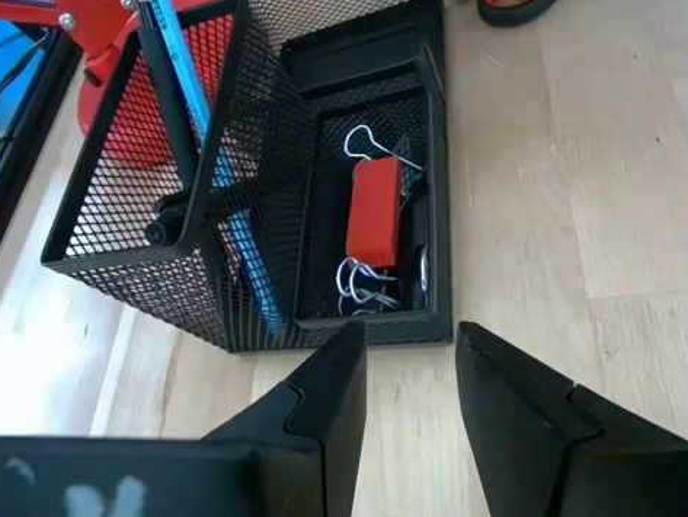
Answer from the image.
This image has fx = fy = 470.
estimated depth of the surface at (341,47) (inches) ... 11
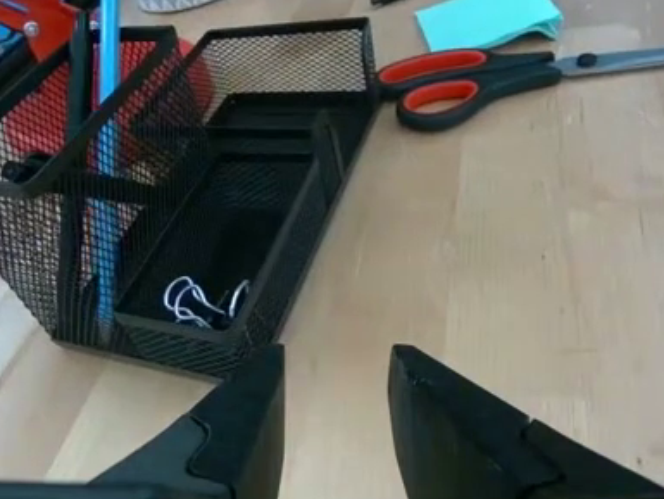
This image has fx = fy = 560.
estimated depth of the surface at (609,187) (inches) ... 10
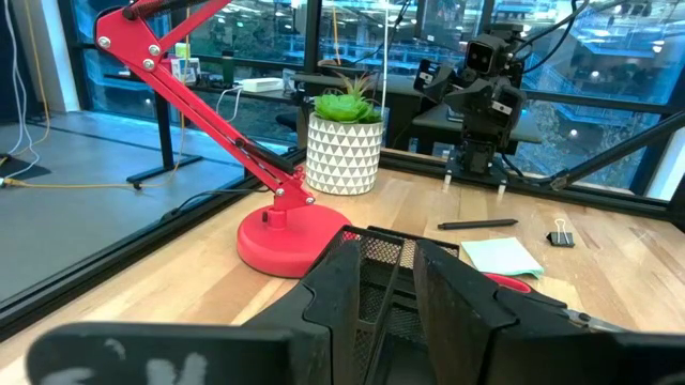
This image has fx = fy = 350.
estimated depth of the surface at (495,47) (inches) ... 21
